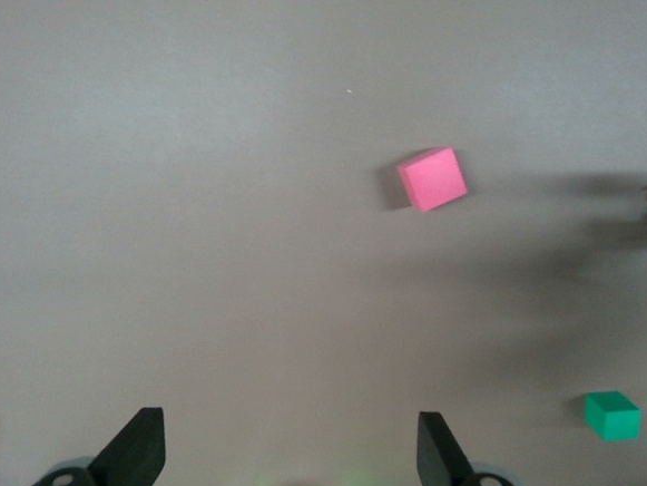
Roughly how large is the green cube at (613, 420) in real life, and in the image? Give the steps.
True span ≈ 7.1 cm
Edge pixels: (613, 391), (613, 439)
Span in pixels = 439 - 391 = 48 px
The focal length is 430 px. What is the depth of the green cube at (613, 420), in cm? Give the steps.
Depth = focal length * true span / span in pixels = 430 * 7.1 / 48 = 63.6 cm
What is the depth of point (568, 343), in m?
0.643
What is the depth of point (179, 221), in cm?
60.0
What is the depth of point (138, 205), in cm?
59.5
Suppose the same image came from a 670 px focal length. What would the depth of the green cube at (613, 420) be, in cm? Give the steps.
Depth = focal length * true span / span in pixels = 670 * 7.1 / 48 = 99.1 cm
